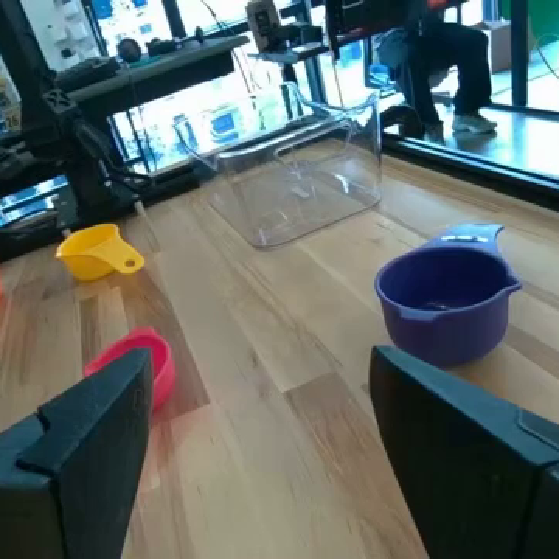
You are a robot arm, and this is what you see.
Q: Does the dark purple-blue measuring cup fit in 4.9 cm of space side to side? (yes/no)
A: No.
Q: Please tell me the depth of the dark purple-blue measuring cup as seen from the camera. In centimeters, please. Round it.
A: I'd estimate 33 cm.
